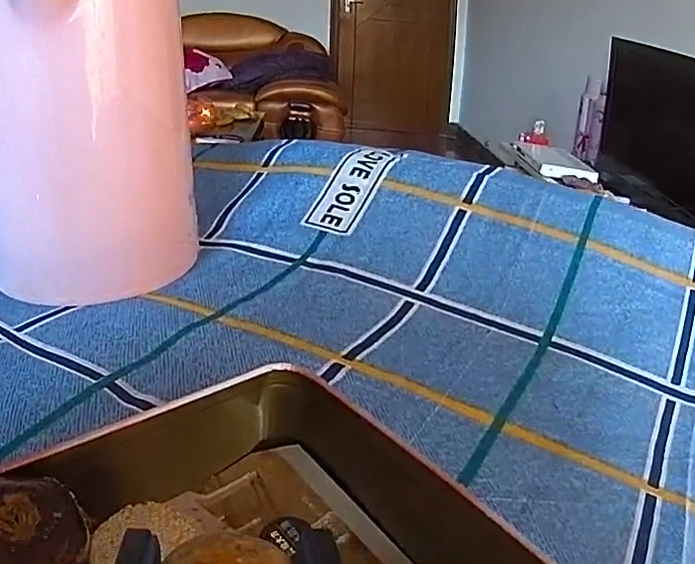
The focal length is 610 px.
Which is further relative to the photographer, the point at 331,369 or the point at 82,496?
the point at 331,369

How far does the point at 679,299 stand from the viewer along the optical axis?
0.330 metres

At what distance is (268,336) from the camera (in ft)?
1.002

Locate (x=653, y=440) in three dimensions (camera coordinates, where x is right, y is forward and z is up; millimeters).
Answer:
(152, 264, -68)

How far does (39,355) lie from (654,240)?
14.30 inches

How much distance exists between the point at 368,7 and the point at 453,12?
2.017ft

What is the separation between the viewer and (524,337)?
32.4cm

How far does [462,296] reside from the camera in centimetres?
35.1

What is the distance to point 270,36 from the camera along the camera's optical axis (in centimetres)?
363.6

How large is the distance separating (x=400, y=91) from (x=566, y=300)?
4260 millimetres

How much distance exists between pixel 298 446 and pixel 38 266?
0.197 m

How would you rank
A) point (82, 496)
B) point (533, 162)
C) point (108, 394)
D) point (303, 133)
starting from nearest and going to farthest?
point (82, 496) → point (108, 394) → point (533, 162) → point (303, 133)

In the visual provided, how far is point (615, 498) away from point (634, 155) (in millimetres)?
1860

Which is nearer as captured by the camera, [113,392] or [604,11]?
[113,392]

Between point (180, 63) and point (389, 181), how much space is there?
6.17 inches

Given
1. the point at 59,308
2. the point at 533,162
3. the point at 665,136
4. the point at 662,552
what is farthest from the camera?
the point at 533,162

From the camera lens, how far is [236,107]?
2.975 m

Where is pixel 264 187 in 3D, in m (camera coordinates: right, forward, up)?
(-0.058, 0.437, 0.069)

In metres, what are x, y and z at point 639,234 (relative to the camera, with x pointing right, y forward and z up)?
(0.187, 0.360, 0.037)

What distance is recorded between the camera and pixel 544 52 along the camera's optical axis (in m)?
2.912

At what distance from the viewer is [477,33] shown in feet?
12.891

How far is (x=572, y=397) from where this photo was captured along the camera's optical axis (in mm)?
287
